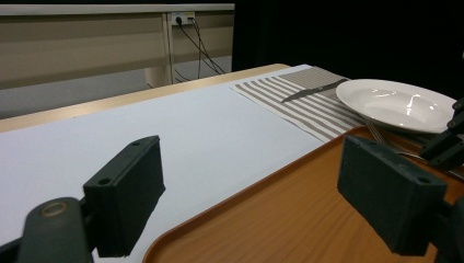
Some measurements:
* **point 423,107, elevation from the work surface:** 1 inch.
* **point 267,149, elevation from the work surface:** 0 inches.
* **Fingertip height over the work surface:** 5 inches.
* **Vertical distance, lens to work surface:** 8 inches.
